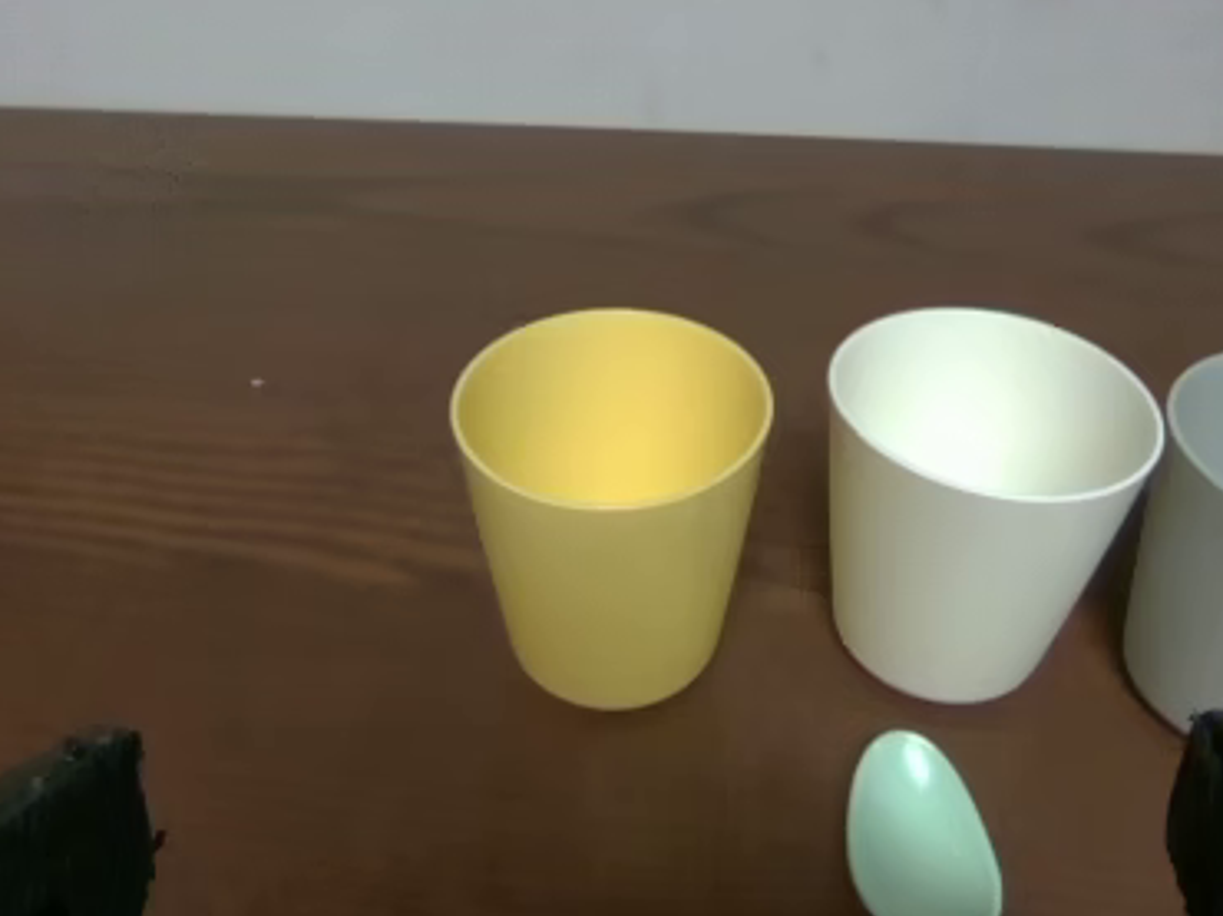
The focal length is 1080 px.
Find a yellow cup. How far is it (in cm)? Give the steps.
Pixel: (613, 398)
Opposite edges: (545, 690), (634, 313)
Apparent span = sqrt((634 - 545)**2 + (690 - 313)**2) = 387 px
Actual span ~ 10.1 cm
Distance from the camera = focal length * actual span / apparent span = 1080 * 10.1 / 387 = 28.2 cm
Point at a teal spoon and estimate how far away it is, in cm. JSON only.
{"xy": [920, 854], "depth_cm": 23.9}
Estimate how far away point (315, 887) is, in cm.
24.2
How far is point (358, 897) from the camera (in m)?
0.241
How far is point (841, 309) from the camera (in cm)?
44.3
